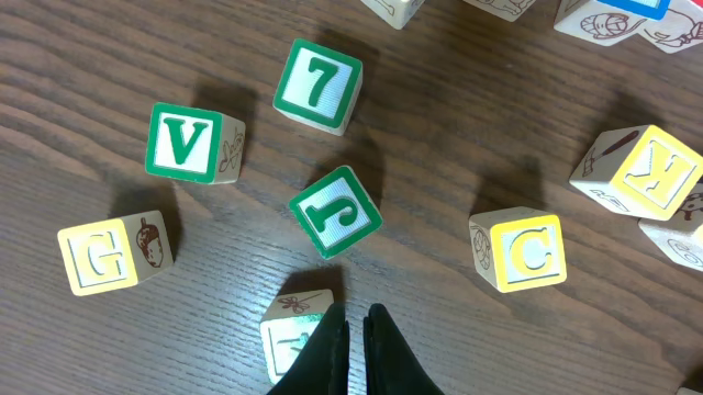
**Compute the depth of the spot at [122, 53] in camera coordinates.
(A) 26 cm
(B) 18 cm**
B

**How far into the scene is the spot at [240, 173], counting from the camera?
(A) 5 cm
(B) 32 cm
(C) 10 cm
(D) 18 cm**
D

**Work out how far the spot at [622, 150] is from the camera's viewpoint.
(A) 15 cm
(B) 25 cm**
A

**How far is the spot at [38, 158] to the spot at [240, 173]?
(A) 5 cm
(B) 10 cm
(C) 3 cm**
B

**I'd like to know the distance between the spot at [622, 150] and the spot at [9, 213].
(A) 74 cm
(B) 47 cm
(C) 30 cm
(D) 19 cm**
C

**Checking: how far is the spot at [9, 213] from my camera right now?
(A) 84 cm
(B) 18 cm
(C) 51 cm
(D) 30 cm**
B

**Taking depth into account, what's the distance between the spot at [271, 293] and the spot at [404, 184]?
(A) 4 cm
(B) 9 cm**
B

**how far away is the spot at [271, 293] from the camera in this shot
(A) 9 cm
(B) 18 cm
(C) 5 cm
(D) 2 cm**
B

